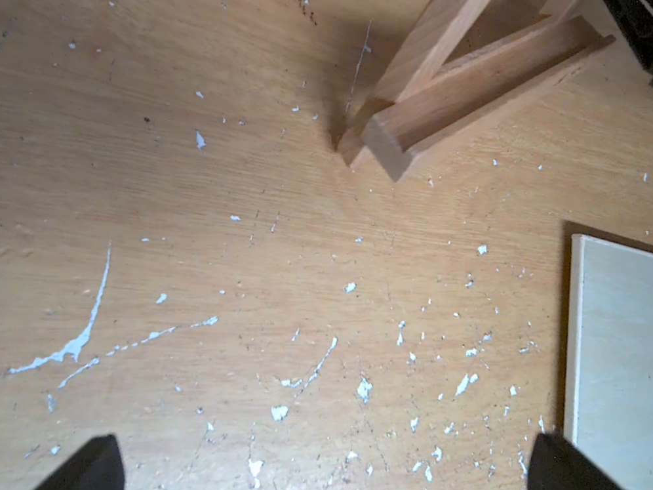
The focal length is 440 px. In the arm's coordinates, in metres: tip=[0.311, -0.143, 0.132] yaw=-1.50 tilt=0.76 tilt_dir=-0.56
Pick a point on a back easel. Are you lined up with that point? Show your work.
Back easel: at (434, 102)
Where the gripper would land if lowered straight down: (183, 356)
Offset right in the image ≈ 0.098 m
Offset up in the image ≈ 0.109 m
Image right, in the arm's axes = (cos(yaw), sin(yaw)) = (cos(-1.50), sin(-1.50)) = (0.071, -0.997)
Image up, in the arm's axes = (-sin(yaw), cos(yaw)) = (0.997, 0.071)
Move = offset right × image right + offset up × image up = 0.098 × (0.071, -0.997) + 0.109 × (0.997, 0.071) = (0.116, -0.090) m
New position = tip + move = (0.311, -0.143) + (0.116, -0.090) = (0.427, -0.233) m
Distance to move = √(0.116² + (-0.090)²) = 0.147 m
Lined up (within 0.02 m)? 0.147 ≥ 0.02, so no
